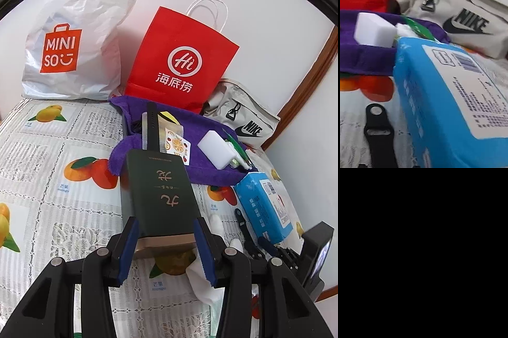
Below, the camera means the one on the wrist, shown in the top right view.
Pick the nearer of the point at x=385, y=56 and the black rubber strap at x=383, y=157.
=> The black rubber strap at x=383, y=157.
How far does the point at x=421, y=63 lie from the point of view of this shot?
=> 5.7 inches.
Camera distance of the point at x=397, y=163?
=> 4.9 inches.
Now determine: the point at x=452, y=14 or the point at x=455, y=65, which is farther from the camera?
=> The point at x=452, y=14.
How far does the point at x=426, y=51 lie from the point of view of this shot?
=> 6.5 inches.
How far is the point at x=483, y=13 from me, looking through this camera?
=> 15.8 inches.
